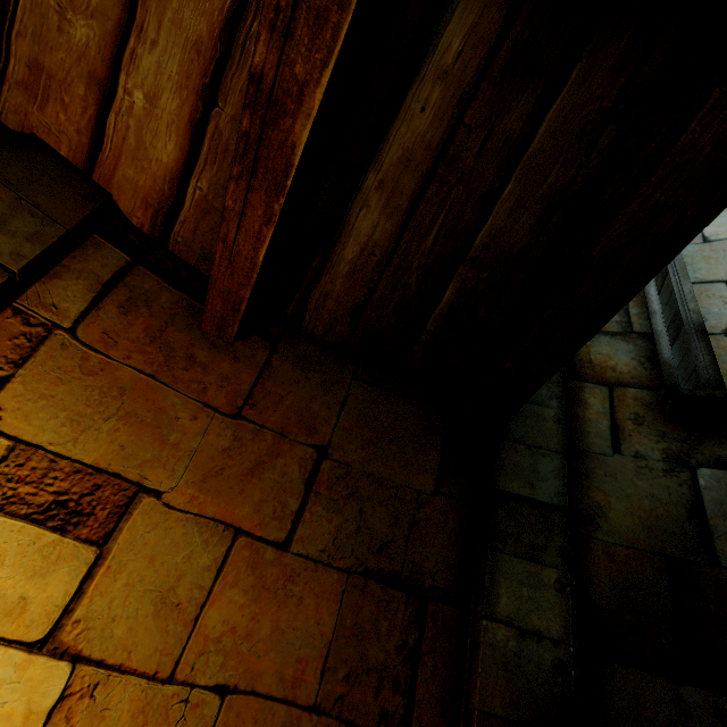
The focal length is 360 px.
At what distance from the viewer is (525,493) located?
2396 mm

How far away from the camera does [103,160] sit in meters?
2.12

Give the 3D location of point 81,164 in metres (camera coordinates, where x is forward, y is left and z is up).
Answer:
(2.19, 1.70, 1.20)

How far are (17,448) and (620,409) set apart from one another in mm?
3859

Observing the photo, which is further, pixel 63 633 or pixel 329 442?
pixel 329 442

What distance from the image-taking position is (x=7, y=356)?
1883 millimetres

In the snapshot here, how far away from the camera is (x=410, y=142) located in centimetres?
158

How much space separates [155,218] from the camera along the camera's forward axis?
2.38 meters

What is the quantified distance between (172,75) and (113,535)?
2244mm

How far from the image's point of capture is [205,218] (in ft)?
7.41

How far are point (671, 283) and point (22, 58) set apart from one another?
495 centimetres

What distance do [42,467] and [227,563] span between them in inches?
42.0

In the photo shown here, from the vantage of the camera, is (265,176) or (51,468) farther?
(51,468)

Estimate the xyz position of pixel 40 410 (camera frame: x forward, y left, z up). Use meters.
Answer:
(1.90, 1.69, -0.25)

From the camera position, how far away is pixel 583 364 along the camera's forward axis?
312cm

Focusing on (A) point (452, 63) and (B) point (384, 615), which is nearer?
(A) point (452, 63)

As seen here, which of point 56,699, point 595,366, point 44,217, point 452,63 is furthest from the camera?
point 595,366

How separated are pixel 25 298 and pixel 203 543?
167 cm

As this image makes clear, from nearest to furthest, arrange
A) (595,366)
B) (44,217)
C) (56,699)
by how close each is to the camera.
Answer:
(56,699), (44,217), (595,366)

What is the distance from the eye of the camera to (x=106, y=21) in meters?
1.54

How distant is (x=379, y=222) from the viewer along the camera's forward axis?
193 cm

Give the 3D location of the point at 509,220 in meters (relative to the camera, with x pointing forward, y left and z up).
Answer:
(1.73, -0.70, 0.68)

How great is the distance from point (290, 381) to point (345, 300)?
0.72 metres
